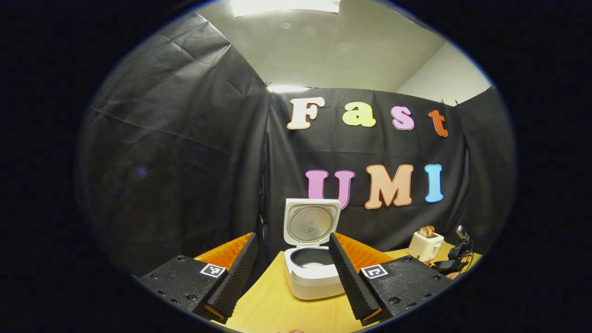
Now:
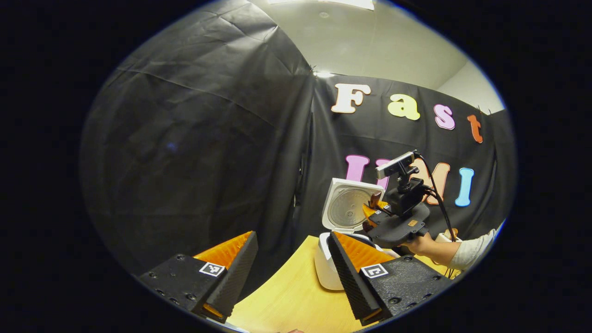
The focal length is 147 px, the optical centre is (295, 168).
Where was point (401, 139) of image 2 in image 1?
[358, 148]
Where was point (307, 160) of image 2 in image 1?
[266, 180]
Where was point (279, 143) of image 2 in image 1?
[235, 167]
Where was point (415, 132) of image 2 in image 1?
[372, 139]
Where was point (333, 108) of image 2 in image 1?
[288, 125]
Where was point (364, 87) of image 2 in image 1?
[318, 100]
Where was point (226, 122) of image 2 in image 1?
[177, 157]
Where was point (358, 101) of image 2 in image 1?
[312, 115]
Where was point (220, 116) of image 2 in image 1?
[172, 151]
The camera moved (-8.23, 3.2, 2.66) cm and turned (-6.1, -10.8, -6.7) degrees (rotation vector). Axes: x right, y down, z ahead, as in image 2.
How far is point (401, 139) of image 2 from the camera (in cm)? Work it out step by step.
Match in image 1: (358, 148)
Lens distortion: too large to triangulate
Depth by eye ≈ 72.1 cm
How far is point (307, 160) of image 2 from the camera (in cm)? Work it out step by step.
Match in image 1: (266, 180)
Lens distortion: small
With the camera's turn undone = (266, 180) rotated by (6.1, 10.8, 6.7) degrees = (294, 162)
Parallax in x = 294 − 307 = -13 px
Pixels from centre = 294 − 295 = -1 px
Depth = (focal length × move right − pixels from centre × move ahead) / parallax = (147 × (-8.23) − (-1) × 2.66) / (-13) = (-1209.81 − (-2.66)) / (-13) = -1207.15 / (-13) = 92.9 cm
